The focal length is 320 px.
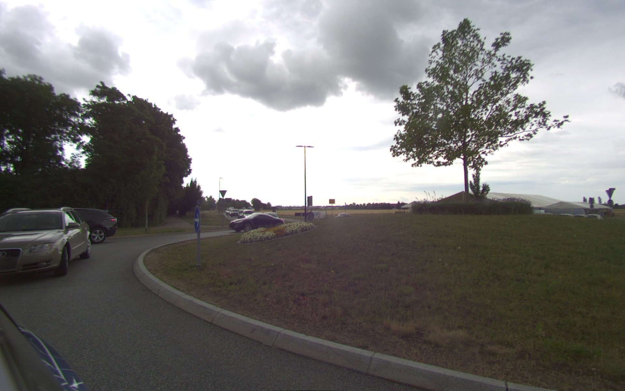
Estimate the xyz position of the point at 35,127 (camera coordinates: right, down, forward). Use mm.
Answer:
(-25758, -6125, 30797)

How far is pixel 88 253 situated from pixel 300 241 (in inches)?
253

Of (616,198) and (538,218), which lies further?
(616,198)

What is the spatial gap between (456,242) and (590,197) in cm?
3067

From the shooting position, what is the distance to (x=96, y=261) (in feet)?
27.7

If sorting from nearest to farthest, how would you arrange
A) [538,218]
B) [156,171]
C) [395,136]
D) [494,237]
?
[494,237], [538,218], [395,136], [156,171]

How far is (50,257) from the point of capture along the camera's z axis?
6676 millimetres

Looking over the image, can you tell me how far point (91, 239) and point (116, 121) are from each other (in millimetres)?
21003

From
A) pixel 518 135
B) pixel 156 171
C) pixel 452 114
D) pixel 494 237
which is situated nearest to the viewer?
pixel 494 237

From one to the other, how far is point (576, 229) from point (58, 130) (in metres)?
34.7

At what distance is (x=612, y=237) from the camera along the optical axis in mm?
6706

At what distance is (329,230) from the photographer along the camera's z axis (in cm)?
923

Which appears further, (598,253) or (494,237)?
(494,237)

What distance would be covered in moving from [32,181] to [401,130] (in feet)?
84.4

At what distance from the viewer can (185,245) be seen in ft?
38.0

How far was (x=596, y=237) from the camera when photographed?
611cm

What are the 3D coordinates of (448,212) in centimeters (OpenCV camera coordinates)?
(497, 61, 1144)

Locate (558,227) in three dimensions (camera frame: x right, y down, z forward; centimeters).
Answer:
(593, 75, 768)

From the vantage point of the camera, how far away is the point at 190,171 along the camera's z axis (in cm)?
4798

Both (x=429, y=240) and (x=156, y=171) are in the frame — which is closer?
(x=429, y=240)

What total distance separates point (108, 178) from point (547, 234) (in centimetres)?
3022

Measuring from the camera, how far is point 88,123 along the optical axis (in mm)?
33361

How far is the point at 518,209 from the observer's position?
11061 millimetres
